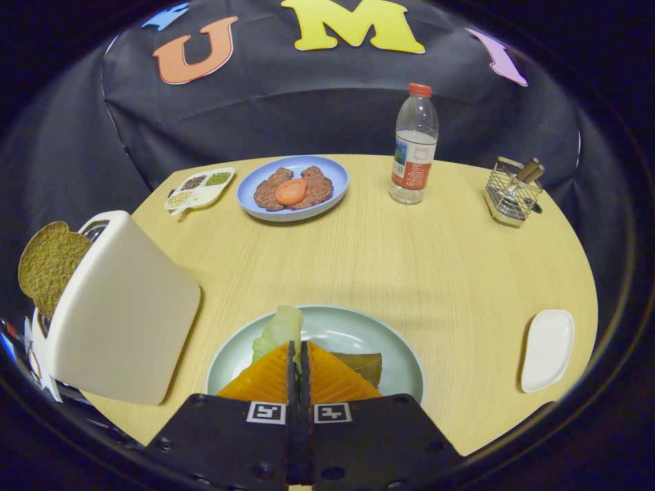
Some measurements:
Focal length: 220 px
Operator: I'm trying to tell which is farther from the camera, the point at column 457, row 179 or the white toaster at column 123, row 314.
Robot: the point at column 457, row 179
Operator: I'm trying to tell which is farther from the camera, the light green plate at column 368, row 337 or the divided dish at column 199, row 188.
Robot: the divided dish
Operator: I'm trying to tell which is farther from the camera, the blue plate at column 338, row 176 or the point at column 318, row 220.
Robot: the blue plate at column 338, row 176
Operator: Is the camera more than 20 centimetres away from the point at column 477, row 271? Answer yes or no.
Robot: yes
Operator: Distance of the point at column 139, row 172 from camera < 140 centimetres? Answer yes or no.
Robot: yes
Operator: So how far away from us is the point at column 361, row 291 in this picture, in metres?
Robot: 0.254 metres
